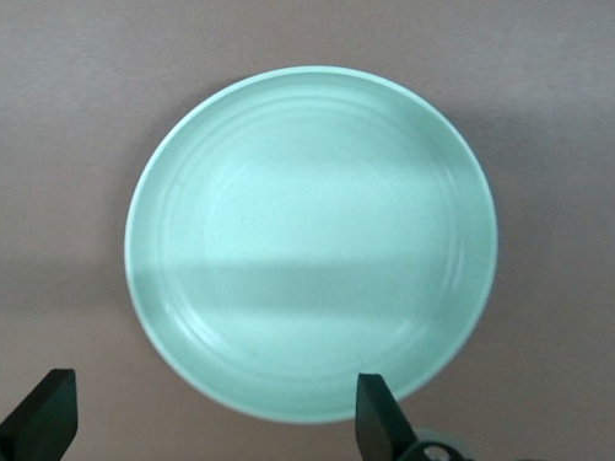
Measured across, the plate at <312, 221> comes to 19.7 cm.
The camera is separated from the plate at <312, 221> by 27.6 cm.
